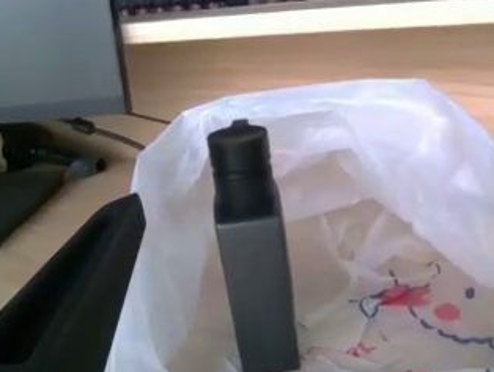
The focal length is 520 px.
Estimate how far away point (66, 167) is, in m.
0.659
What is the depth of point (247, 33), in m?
0.457
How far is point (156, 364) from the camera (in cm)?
24.8
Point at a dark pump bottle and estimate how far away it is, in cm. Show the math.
Position in the image: (246, 196)
Edge pixels: (221, 253), (285, 242)
Size in pixels = sqrt((285 - 221)^2 + (253 - 242)^2) = 65 px
True size: about 3.4 cm
Distance from the camera = focal length * true size / size in pixels = 520 * 3.4 / 65 = 27.2 cm
